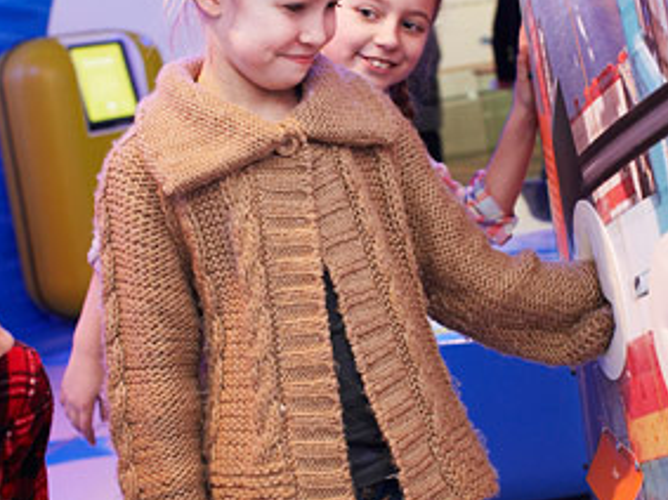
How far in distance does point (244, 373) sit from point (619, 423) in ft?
1.29

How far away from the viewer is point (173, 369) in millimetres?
1272

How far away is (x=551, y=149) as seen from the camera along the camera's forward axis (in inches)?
55.5

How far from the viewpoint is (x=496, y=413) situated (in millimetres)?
2629

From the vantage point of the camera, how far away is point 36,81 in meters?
5.10

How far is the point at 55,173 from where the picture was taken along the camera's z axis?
514 cm

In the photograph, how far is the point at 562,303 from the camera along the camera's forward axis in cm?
129

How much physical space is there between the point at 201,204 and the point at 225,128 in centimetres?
8

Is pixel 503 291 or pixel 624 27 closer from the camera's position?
pixel 624 27

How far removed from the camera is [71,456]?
3692 millimetres

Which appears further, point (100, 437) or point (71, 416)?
point (100, 437)

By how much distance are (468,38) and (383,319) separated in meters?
7.78

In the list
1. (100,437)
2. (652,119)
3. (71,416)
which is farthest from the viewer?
(100,437)

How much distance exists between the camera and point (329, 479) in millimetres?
1226

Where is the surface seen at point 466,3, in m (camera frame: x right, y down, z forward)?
(0.94, -1.76, 8.79)

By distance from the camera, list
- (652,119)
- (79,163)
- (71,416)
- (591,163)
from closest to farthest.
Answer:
(652,119) → (591,163) → (71,416) → (79,163)

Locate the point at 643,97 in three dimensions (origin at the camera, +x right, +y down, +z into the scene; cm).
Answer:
(25, -13, 102)

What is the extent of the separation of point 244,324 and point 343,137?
22 cm

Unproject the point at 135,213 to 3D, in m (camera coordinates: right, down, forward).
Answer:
(-0.20, -0.04, 1.25)

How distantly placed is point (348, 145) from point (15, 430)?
1.59ft

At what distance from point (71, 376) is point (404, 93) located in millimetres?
661

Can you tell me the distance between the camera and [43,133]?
513 centimetres

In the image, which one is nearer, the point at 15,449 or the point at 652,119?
the point at 652,119
